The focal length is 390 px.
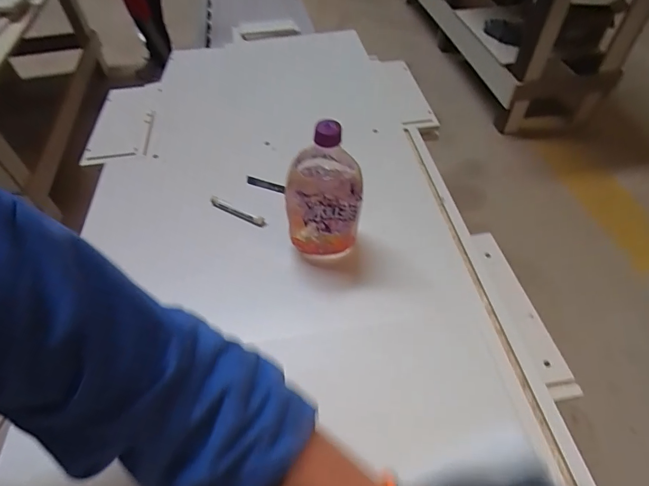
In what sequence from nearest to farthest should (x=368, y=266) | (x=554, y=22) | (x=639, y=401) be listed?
(x=368, y=266), (x=639, y=401), (x=554, y=22)

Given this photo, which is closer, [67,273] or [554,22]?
[67,273]

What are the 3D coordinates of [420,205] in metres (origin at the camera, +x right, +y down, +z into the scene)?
(0.161, -0.062, 0.651)

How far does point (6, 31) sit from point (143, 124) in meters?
0.783

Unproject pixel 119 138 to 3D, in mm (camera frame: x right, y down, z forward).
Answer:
(-614, -315, 1170)

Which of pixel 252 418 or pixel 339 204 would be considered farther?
pixel 339 204

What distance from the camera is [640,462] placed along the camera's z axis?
141.8cm

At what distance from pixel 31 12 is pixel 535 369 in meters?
2.039

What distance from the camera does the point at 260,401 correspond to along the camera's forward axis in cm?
28.3

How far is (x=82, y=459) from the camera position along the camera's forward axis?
0.861 ft

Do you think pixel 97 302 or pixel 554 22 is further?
pixel 554 22

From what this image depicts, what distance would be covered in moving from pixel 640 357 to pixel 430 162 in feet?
4.633

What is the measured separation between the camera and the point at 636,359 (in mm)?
1475

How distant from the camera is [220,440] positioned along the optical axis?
0.844 feet

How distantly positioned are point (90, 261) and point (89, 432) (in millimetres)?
106

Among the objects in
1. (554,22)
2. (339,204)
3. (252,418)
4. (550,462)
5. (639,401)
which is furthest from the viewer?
(554,22)

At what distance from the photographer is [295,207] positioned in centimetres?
49.0

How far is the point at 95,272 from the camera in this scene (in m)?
0.235

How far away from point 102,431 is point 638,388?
186.4 cm

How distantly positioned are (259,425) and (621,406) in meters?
1.781

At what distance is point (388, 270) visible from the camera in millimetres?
548

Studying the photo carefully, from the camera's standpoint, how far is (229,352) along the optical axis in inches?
11.49

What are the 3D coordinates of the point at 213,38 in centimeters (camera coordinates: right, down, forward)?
(-66.1, -121.9, 232.7)
